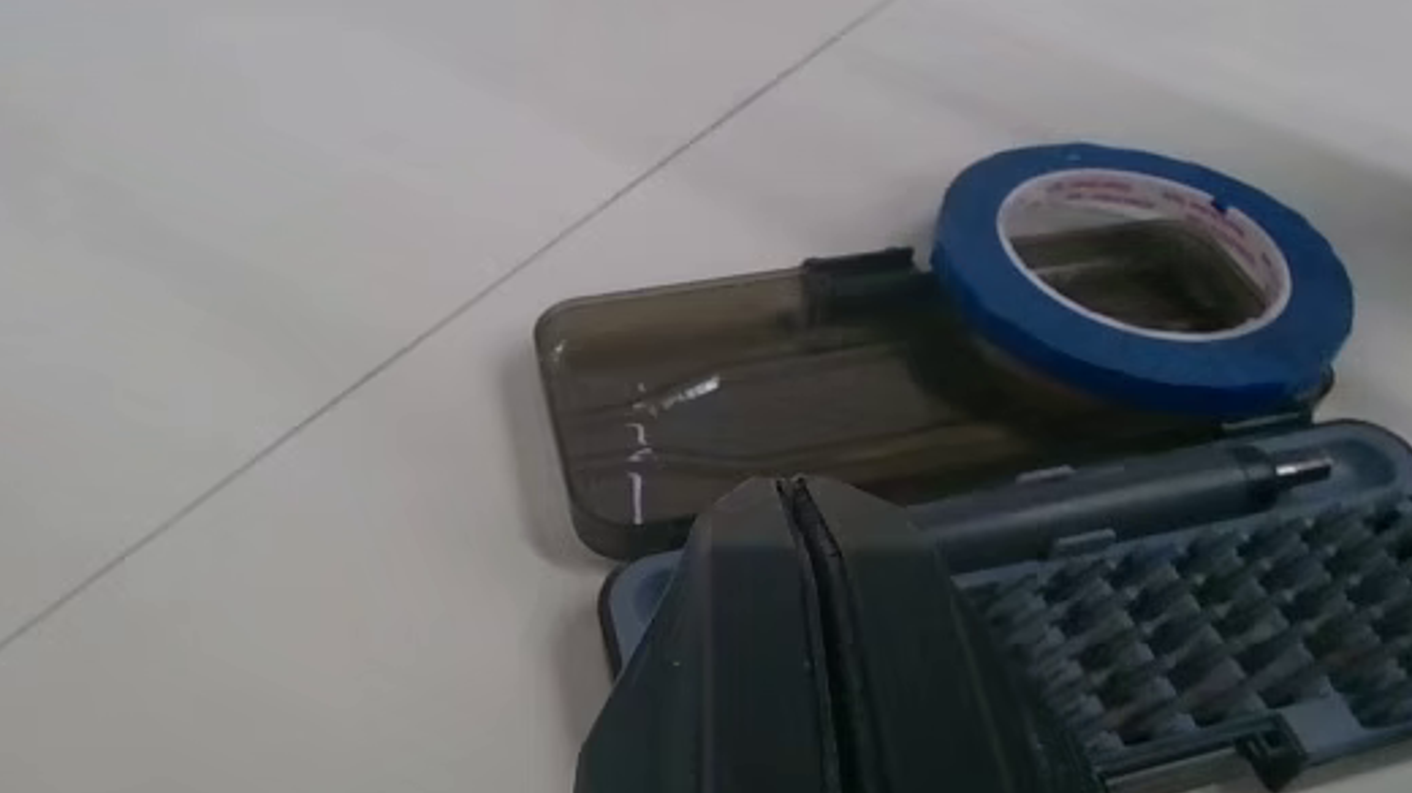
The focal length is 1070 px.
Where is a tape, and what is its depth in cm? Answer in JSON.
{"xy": [1242, 370], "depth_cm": 27.2}
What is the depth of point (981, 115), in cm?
39.4
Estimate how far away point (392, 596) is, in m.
0.242
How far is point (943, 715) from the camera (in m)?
0.063
